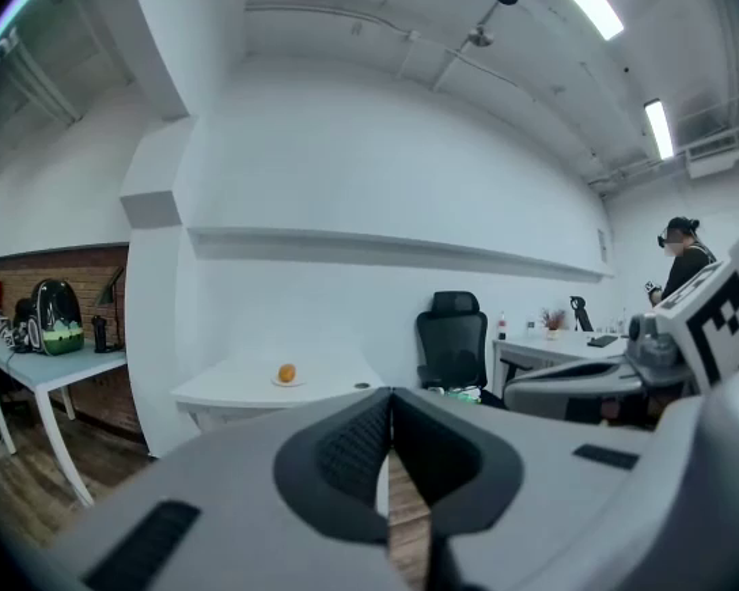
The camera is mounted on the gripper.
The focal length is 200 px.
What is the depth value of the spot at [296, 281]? 1215 mm.
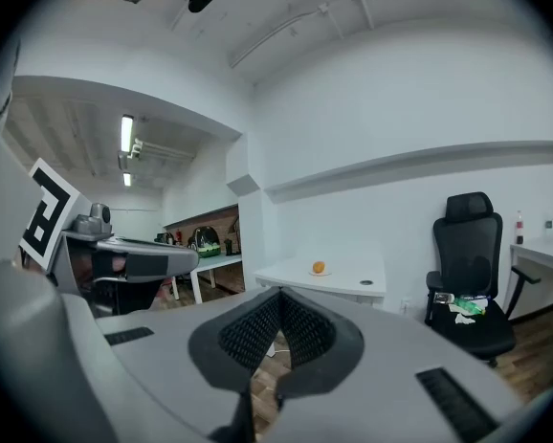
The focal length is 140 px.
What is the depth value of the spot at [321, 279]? 746 mm.
